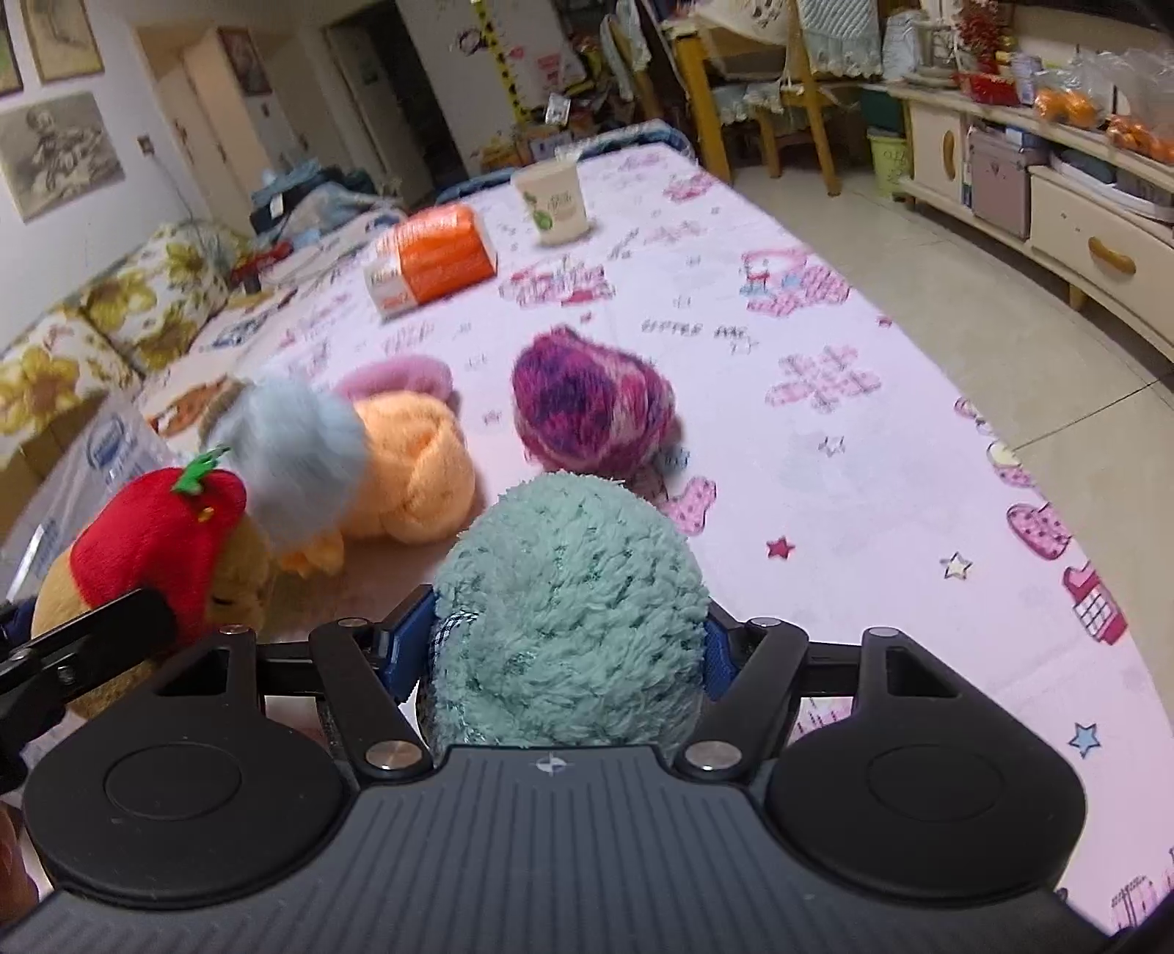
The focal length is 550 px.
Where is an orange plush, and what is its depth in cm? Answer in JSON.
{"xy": [408, 470], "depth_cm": 21.5}
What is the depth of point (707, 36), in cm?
128.9
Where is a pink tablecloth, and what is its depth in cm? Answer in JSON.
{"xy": [843, 470], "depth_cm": 19.0}
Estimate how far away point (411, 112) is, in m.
3.546
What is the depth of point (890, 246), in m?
1.192
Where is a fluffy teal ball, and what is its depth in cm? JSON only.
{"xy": [565, 616], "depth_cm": 10.1}
